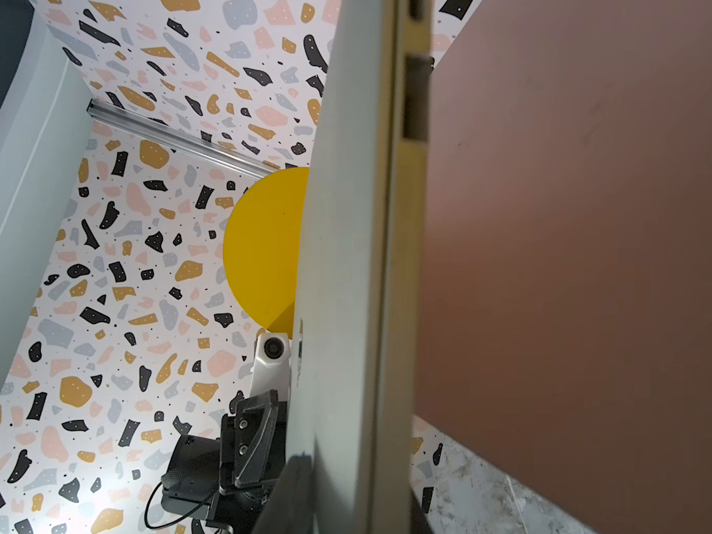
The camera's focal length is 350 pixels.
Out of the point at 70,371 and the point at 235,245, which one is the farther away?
the point at 70,371
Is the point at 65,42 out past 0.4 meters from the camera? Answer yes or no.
yes
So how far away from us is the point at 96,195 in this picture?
about 0.737 meters
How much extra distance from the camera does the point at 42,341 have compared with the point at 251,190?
about 0.299 meters
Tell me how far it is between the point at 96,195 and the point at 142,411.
about 0.446 meters
